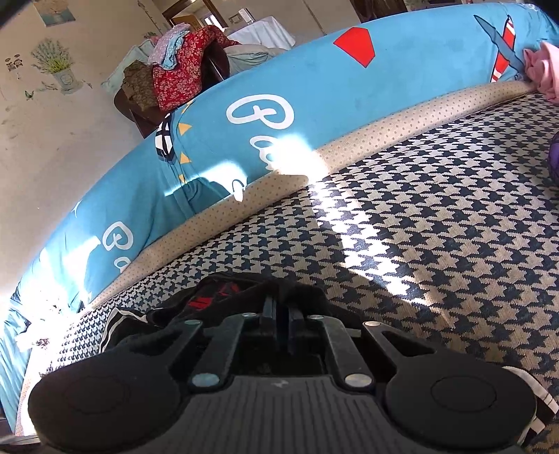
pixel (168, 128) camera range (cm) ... 32.4
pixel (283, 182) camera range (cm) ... 33.0
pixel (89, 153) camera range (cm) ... 94.7
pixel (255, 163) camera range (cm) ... 34.1
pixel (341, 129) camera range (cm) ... 31.5
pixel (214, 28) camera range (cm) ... 79.9
